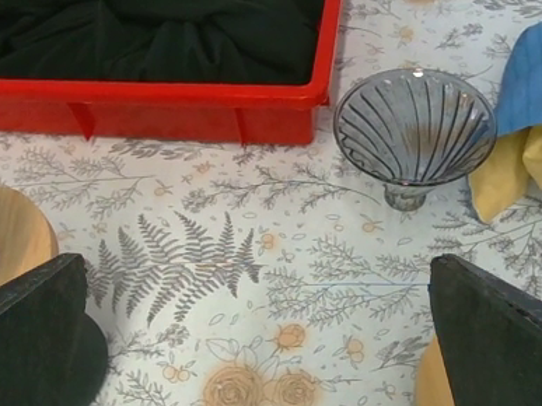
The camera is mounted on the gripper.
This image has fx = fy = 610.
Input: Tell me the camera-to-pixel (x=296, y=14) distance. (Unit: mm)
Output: Approx. 541 mm.
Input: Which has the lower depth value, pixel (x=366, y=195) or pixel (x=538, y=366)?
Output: Pixel (x=538, y=366).
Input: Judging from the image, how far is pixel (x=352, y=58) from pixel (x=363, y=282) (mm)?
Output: Approx. 243 mm.
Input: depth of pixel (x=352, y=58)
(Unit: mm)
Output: Approx. 585 mm.
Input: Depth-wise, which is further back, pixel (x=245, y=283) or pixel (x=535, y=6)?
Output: Pixel (x=535, y=6).
